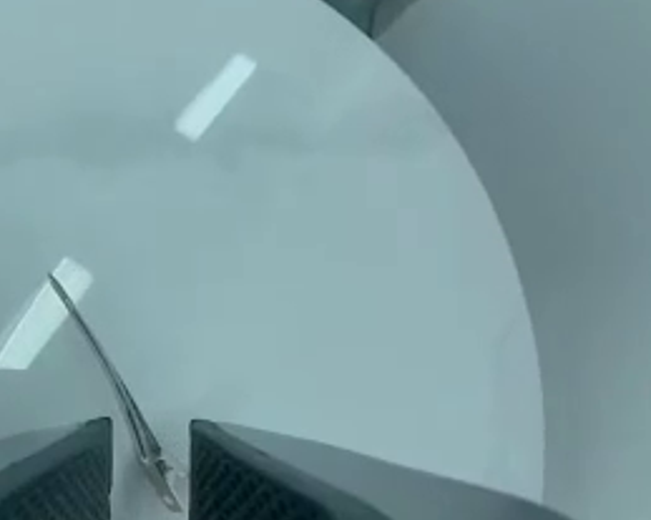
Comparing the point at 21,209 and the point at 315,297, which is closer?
the point at 21,209

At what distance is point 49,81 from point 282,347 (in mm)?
165

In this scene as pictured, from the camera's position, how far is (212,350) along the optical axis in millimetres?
147

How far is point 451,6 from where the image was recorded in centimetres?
157.4

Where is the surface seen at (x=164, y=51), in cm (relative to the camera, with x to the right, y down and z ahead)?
(-8.1, -11.9, 18.2)

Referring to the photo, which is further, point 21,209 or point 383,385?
point 383,385

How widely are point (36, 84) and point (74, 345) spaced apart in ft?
0.39

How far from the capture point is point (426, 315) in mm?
257

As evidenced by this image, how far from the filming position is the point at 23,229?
106mm

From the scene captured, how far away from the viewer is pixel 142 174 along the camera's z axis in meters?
0.15

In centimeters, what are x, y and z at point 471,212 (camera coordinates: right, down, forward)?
(13.1, -4.1, 36.0)

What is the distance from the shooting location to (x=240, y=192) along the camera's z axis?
0.18 meters

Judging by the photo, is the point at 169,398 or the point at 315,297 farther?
the point at 315,297

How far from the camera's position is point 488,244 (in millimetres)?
364

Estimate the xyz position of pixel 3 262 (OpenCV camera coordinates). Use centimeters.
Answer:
(-10.8, 0.2, 9.8)

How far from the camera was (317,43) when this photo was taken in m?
0.29

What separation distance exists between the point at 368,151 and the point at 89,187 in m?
0.20

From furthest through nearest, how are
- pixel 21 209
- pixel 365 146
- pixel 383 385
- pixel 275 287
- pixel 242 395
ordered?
pixel 365 146
pixel 383 385
pixel 275 287
pixel 242 395
pixel 21 209

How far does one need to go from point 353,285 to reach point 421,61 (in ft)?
5.12

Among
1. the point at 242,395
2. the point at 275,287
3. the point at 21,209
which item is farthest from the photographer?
the point at 275,287

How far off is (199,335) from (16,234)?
83 mm

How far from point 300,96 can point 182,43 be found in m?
0.09

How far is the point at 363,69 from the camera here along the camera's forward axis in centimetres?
32.8
